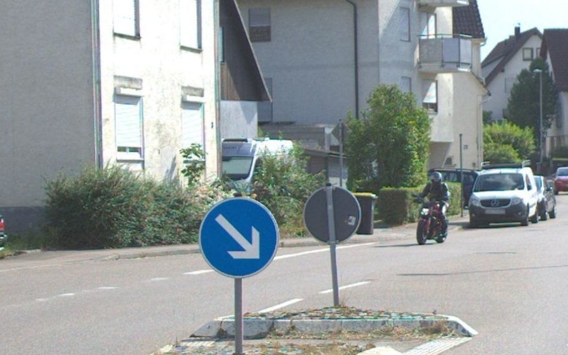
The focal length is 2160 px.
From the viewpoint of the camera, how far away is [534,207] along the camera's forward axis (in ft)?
211

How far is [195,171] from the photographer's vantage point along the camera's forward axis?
52.1 meters

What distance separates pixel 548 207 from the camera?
6520 centimetres

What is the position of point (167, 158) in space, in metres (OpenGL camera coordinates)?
(-2.70, 0.43, -49.96)

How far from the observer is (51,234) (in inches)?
1843

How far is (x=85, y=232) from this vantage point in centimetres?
4446

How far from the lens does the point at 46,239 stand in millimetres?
44207

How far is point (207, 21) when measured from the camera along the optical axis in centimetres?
5375

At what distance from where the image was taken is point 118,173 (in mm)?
45010

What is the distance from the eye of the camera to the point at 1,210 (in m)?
41.3
